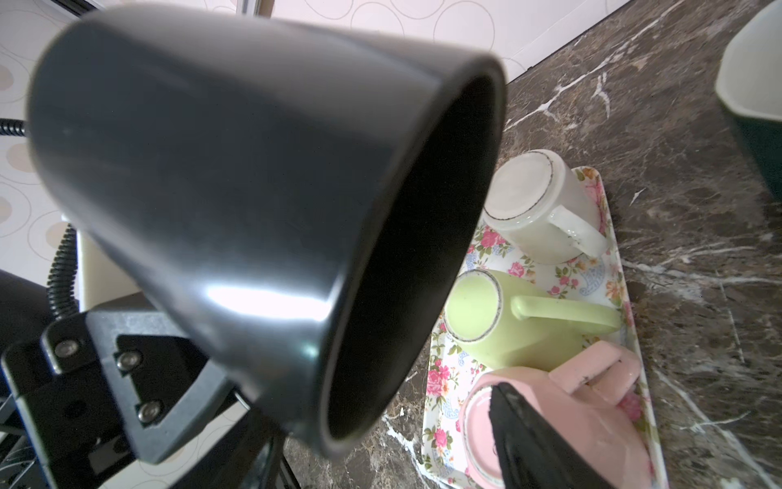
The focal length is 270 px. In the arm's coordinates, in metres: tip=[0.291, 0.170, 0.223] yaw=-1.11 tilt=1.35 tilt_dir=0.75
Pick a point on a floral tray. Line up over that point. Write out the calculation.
Floral tray: at (587, 279)
Going straight down, the gripper lands at: (628, 460)
Offset right in the picture: about 0.033 m, after correcting for the viewing angle (in raw pixels, the point is left of the landing spot)
Offset up in the picture: about 0.124 m
Picture right, in the arm's axes = (cos(yaw), sin(yaw)) = (cos(-1.11), sin(-1.11)) = (0.445, -0.896)
Picture up, in the arm's axes = (-sin(yaw), cos(yaw)) = (0.896, 0.445)
Move = offset right * picture right + offset up * picture up = 0.033 * (0.445, -0.896) + 0.124 * (0.896, 0.445) = (0.126, 0.026) m
Goal = tip + move = (0.291, 0.170) + (0.126, 0.026) = (0.417, 0.196) m
Length of the move = sqrt(0.126^2 + 0.026^2) = 0.129 m
Already lined up (within 0.02 m)? 0.129 >= 0.02, so no
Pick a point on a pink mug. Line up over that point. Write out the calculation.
Pink mug: at (579, 410)
Going straight down, the gripper lands at: (628, 460)
Offset right in the picture: about 0.013 m, after correcting for the viewing angle (in raw pixels, the point is left of the landing spot)
Offset up in the picture: about 0.013 m
Picture right, in the arm's axes = (cos(yaw), sin(yaw)) = (cos(-1.11), sin(-1.11)) = (0.445, -0.896)
Picture up, in the arm's axes = (-sin(yaw), cos(yaw)) = (0.896, 0.445)
Move = offset right * picture right + offset up * picture up = 0.013 * (0.445, -0.896) + 0.013 * (0.896, 0.445) = (0.017, -0.006) m
Goal = tip + move = (0.291, 0.170) + (0.017, -0.006) = (0.308, 0.164) m
Length of the move = sqrt(0.017^2 + (-0.006)^2) = 0.018 m
Already lined up (within 0.02 m)? 0.018 < 0.02, so yes
